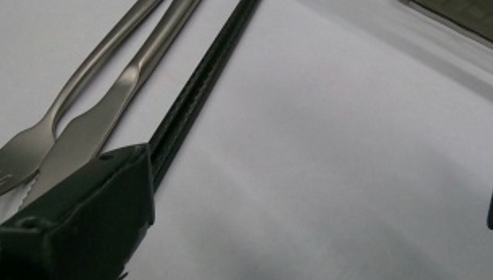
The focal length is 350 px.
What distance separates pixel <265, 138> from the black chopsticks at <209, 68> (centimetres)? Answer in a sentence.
It's about 4.8 cm.
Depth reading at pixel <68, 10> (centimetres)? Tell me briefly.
Roughly 21.5 cm.
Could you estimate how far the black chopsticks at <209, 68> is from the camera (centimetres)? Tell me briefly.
Maybe 17.0 cm.
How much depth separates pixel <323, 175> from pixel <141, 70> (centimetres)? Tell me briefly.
4.0 cm, approximately.
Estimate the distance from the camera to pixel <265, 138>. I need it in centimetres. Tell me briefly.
About 14.7 cm from the camera.
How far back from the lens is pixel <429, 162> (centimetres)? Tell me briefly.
Maybe 12.9 cm.
